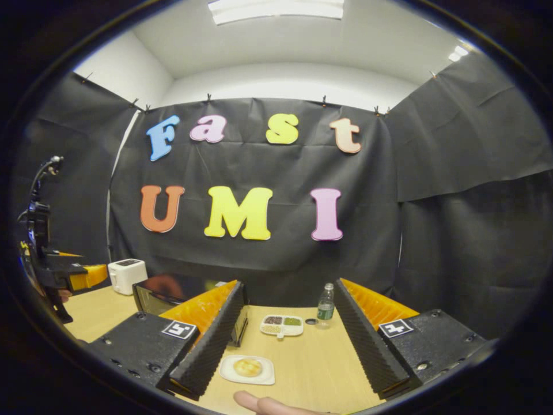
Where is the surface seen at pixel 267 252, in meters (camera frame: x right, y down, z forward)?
(-0.047, 0.261, 0.914)

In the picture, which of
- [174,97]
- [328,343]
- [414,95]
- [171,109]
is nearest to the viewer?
[328,343]

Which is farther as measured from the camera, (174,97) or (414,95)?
(174,97)

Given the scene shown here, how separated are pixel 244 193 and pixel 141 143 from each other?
0.914 m

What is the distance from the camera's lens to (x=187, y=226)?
94.0 centimetres

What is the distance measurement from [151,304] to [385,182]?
4.230ft

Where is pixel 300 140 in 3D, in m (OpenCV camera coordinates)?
(0.138, -0.452, 1.020)

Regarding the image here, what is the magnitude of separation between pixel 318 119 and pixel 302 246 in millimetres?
904

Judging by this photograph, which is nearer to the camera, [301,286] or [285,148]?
[301,286]

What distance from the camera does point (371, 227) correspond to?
91.8cm

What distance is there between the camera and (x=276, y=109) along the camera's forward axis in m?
1.050

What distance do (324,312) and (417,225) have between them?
65.6cm

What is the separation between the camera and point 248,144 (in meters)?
1.012

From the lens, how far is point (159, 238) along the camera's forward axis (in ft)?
3.004

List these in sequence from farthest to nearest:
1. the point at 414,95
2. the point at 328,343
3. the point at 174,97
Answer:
the point at 174,97
the point at 414,95
the point at 328,343

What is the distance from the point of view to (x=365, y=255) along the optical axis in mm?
895

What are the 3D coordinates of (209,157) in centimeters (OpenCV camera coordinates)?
(-39.5, -33.7, 100.1)

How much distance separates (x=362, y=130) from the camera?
101.7 cm

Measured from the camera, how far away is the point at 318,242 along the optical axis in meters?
0.914

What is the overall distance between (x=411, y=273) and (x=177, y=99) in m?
2.317

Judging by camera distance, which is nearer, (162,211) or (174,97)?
(162,211)

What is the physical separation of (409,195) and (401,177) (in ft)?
0.481

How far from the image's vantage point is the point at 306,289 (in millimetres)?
880
